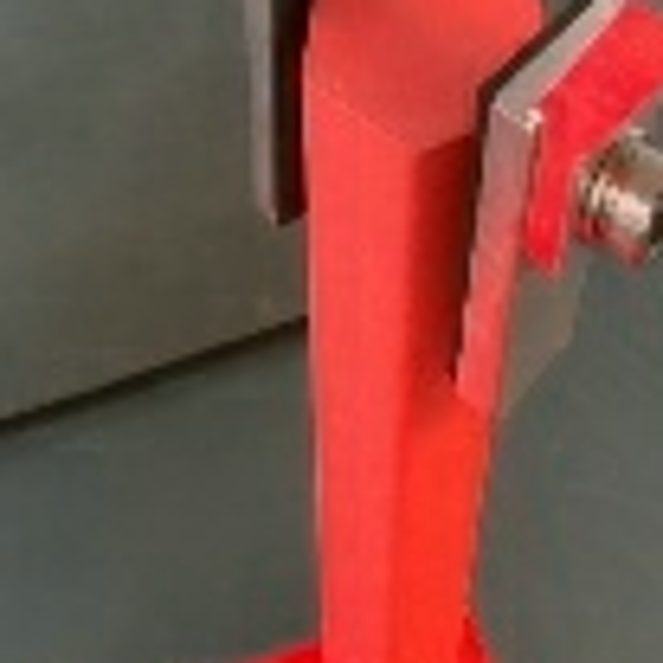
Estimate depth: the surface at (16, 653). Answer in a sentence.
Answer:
Measured from the camera, the surface at (16, 653) is 32.6 centimeters away.
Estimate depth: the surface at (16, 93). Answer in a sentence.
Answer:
Measured from the camera, the surface at (16, 93) is 36.1 centimeters away.
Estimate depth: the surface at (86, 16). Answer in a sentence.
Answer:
Measured from the camera, the surface at (86, 16) is 36.6 centimeters away.
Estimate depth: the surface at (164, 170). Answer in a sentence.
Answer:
Measured from the camera, the surface at (164, 170) is 37.7 centimeters away.
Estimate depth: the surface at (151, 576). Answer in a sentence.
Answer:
Measured from the camera, the surface at (151, 576) is 34.1 centimeters away.
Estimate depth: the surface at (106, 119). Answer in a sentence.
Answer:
Measured from the camera, the surface at (106, 119) is 37.0 centimeters away.
